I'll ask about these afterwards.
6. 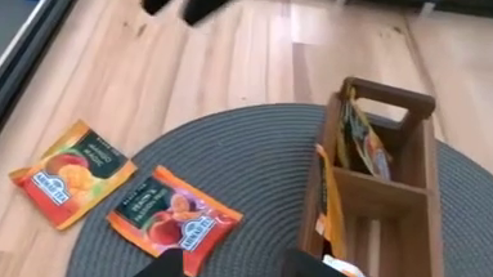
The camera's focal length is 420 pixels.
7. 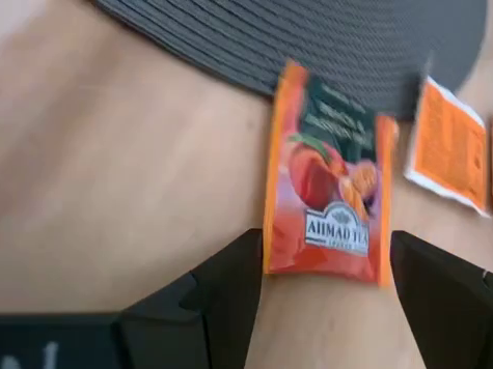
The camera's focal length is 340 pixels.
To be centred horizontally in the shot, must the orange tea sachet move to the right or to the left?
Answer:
Left
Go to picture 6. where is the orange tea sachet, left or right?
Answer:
Left
